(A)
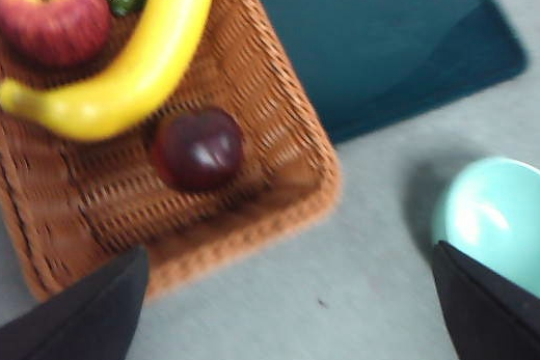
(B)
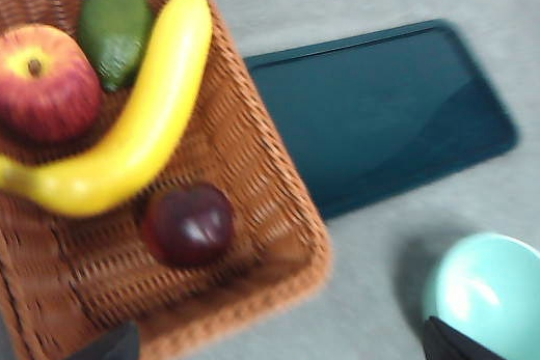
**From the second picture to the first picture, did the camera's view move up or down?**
Down.

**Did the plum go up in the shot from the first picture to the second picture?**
No.

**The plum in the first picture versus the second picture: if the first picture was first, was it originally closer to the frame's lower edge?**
No.

